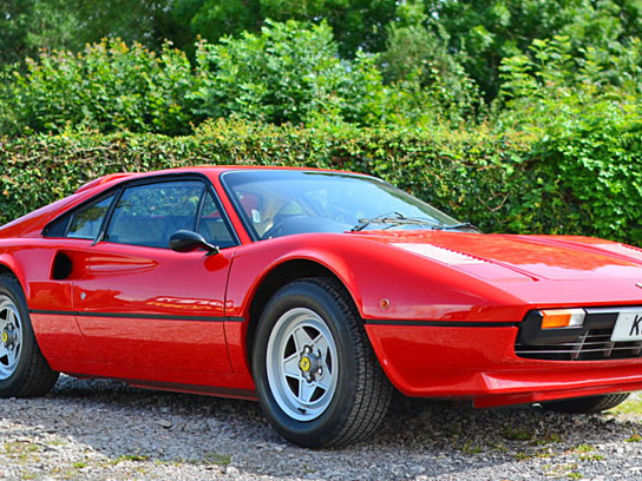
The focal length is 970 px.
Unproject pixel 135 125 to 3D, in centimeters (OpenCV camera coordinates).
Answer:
(-220, -136, 1153)

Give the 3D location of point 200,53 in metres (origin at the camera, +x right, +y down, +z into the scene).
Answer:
(-1.52, -2.35, 12.25)

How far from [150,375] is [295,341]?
3.65ft

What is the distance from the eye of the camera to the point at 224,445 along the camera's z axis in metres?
4.36

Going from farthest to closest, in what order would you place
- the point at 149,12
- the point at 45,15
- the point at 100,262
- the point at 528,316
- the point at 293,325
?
the point at 45,15, the point at 149,12, the point at 100,262, the point at 293,325, the point at 528,316

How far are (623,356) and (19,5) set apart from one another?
34.0 metres

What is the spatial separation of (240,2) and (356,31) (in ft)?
8.66

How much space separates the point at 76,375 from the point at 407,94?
837 centimetres

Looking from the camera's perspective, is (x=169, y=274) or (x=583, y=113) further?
(x=583, y=113)

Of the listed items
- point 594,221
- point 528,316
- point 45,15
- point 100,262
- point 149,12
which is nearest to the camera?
point 528,316

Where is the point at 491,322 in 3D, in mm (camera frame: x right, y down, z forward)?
(647, 311, 3658)

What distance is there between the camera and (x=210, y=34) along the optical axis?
21.0 m

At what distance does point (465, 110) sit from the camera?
15.5 m

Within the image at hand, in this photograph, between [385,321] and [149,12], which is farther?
[149,12]

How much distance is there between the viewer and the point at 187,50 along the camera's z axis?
23069mm

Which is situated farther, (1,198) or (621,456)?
(1,198)

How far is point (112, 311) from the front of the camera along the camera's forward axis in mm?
5102

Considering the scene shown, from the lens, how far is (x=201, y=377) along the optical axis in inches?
189

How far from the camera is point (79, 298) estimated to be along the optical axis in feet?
17.5

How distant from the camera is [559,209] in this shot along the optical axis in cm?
800

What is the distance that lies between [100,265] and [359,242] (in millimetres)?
1780

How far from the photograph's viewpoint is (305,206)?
4869 millimetres

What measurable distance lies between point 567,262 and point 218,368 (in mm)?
1707
